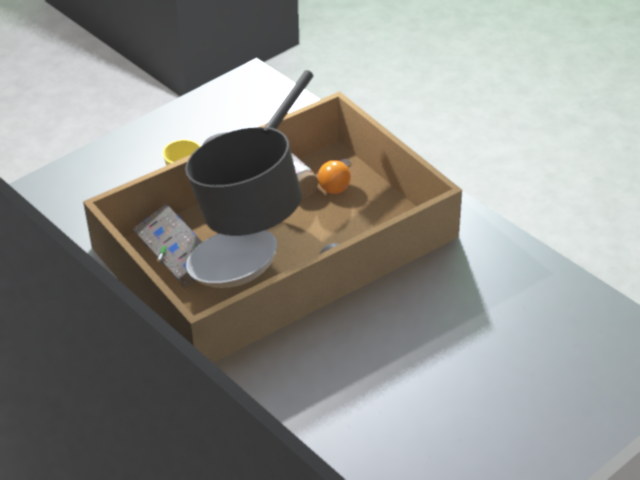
Judging from the image, how far is the pot at x=244, y=163 from the bowl at x=231, y=259? Answer: Estimated: 22 cm.
Distance from the box at x=170, y=237 to pixel x=190, y=307? Answer: I'd say 16 cm.
At what distance from the camera does the pot at x=244, y=163 appear? Answer: I'd say 253 cm.
Range to pixel x=130, y=183? Answer: 248 cm, roughly.
How much distance separates the camera from the bowl at x=231, y=259? Answer: That's 241 cm.
